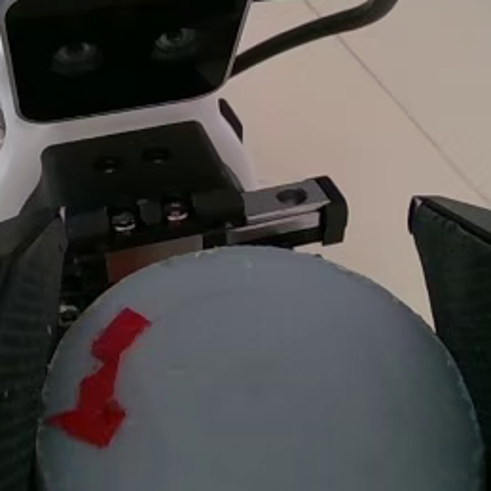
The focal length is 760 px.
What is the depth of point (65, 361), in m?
0.084
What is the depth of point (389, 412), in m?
0.078
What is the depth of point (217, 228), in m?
0.144
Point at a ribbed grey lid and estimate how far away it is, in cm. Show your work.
Position in the image: (253, 436)
Opposite edges: (40, 431), (478, 431)
Span in the image = 478 − 40 = 438 px
True span ≈ 4.5 cm
Depth = focal length × true span ÷ span in the image = 760 × 4.5 ÷ 438 = 7.8 cm
